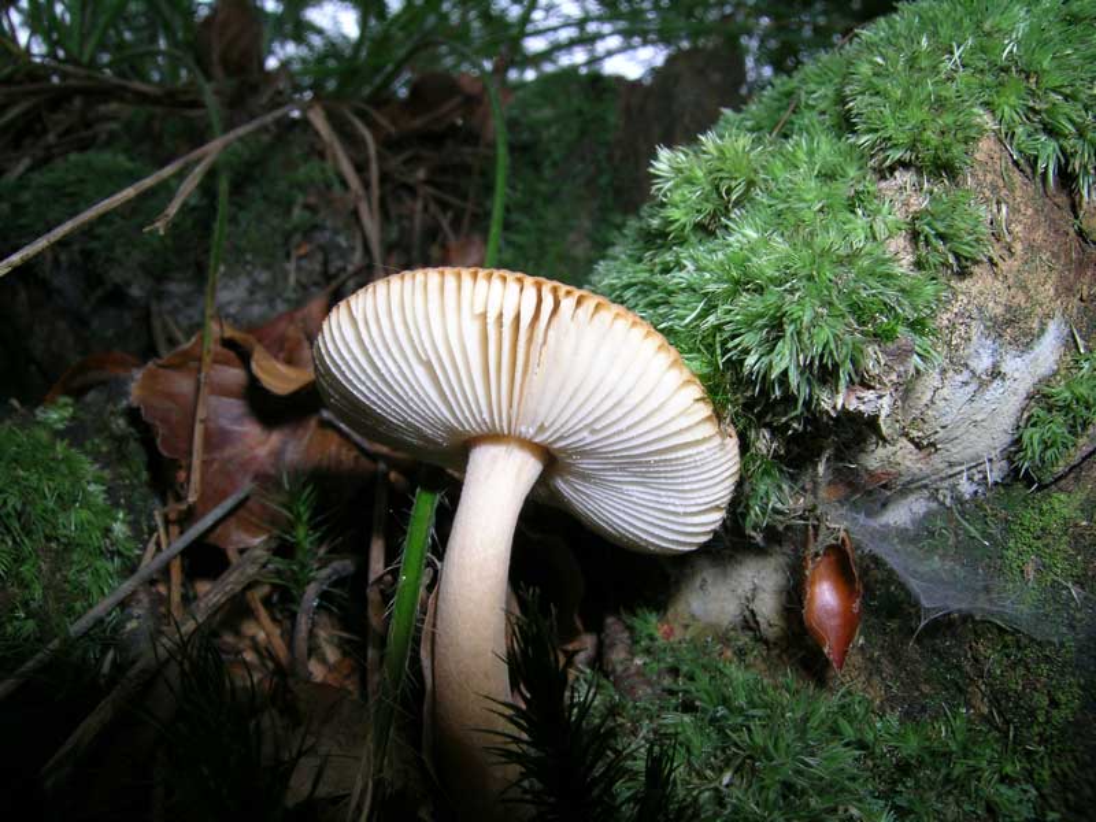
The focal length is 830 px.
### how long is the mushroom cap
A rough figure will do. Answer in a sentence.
A ruler laid along the mushroom cap would read about 54 millimeters.

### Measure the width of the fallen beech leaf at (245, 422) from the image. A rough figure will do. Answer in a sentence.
Measured across, the fallen beech leaf at (245, 422) comes to 39 millimeters.

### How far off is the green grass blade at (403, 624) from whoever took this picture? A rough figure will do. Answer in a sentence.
The distance from the camera to the green grass blade at (403, 624) is 108 millimeters.

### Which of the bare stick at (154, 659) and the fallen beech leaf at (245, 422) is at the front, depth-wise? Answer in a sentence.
Looking at the bare stick at (154, 659) and the fallen beech leaf at (245, 422), what sits nearer the lens is the bare stick.

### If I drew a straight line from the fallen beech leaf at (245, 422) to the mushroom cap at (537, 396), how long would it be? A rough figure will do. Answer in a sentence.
The direct distance between the fallen beech leaf at (245, 422) and the mushroom cap at (537, 396) works out to 77 millimeters.

